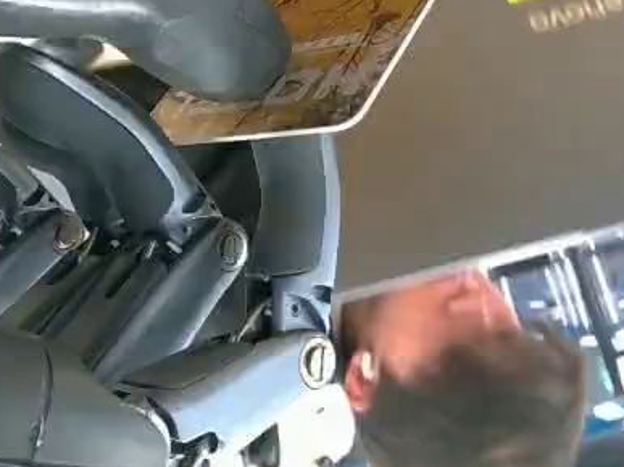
pixel [379, 118] camera distance (centimeters): 36.7
pixel [549, 0] camera range (centimeters): 38.5
straight-line distance pixel [549, 0] to pixel [578, 128] (centimeters): 7.9
pixel [428, 58] distance from viewpoint (centimeters): 37.7
